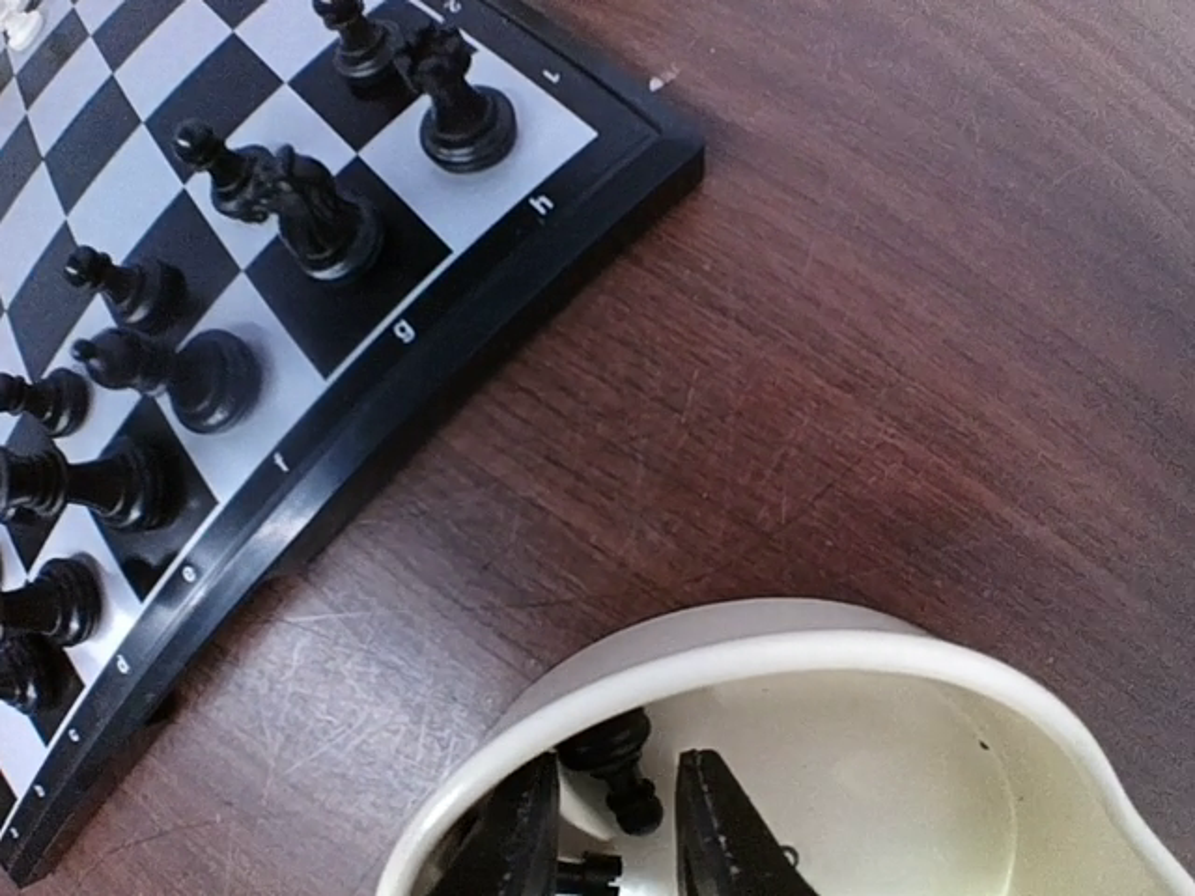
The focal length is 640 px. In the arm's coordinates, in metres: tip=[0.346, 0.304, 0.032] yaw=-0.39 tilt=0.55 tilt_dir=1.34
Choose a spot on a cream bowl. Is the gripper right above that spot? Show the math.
Cream bowl: pixel (841, 644)
Going straight down, the gripper lands at: (620, 769)
Error right in the picture ~ 0.029 m
Error up in the picture ~ 0.027 m
Picture right, in the arm's axes = (cos(yaw), sin(yaw)) = (cos(-0.39), sin(-0.39)) = (0.925, -0.380)
Picture up, in the arm's axes = (-sin(yaw), cos(yaw)) = (0.380, 0.925)
Move = error right * picture right + error up * picture up = 0.029 * (0.925, -0.380) + 0.027 * (0.380, 0.925) = (0.037, 0.014) m
New position = tip + move = (0.346, 0.304) + (0.037, 0.014) = (0.383, 0.318) m
Length of the move = sqrt(0.037**2 + 0.014**2) = 0.040 m
Lined up (within 0.02 m)? 0.040 >= 0.02, so no
